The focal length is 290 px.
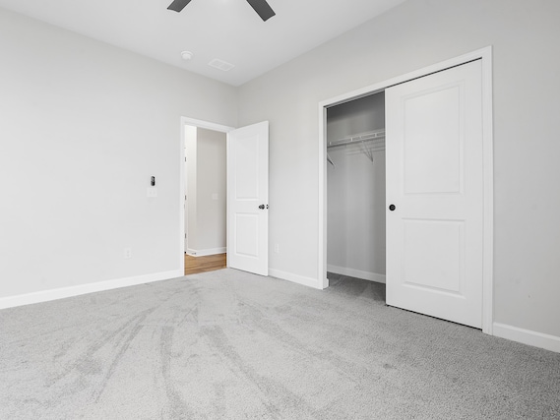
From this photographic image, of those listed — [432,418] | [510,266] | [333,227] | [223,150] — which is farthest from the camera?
[223,150]

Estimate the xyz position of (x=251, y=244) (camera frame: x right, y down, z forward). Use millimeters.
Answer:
(-416, 493, 4087)

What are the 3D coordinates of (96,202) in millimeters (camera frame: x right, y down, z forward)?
(-2070, -89, 3139)

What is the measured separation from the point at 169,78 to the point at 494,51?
348 centimetres

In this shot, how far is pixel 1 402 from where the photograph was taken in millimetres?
1311

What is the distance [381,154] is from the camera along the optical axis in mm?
3680

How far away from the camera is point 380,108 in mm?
3703

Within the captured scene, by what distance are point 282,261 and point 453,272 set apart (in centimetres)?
196

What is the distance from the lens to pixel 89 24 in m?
2.87

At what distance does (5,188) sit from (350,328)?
132 inches

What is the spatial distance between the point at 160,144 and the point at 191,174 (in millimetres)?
2099

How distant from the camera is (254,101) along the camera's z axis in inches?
166

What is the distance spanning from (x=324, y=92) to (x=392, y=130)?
1.00 metres

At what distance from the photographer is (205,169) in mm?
5638

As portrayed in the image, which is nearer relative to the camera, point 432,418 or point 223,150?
point 432,418

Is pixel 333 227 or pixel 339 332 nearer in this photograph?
pixel 339 332

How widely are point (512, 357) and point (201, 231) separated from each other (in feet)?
15.7

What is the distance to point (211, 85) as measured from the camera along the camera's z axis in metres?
4.18

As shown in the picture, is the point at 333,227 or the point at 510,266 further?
the point at 333,227

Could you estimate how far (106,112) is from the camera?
321 cm

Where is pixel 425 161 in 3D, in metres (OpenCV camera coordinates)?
(1.27, -0.42, 2.57)

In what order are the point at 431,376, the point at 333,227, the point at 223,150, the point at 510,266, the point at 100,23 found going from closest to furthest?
the point at 431,376
the point at 510,266
the point at 100,23
the point at 333,227
the point at 223,150

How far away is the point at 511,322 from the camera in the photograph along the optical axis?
84.1 inches
